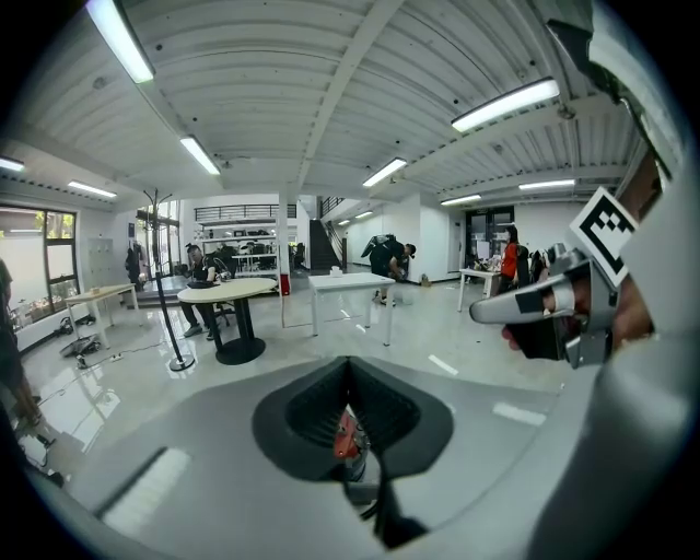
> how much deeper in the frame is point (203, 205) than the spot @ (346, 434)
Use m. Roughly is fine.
5.0
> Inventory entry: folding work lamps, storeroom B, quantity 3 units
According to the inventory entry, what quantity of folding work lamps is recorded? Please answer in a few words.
3 units
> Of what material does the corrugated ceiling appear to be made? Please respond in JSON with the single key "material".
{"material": "metal"}
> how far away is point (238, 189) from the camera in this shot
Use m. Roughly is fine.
3.2
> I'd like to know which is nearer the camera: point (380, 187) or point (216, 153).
point (216, 153)
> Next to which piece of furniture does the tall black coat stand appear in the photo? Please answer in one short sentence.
The coat stand appears next to the round table.
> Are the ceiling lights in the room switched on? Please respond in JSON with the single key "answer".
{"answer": "yes"}
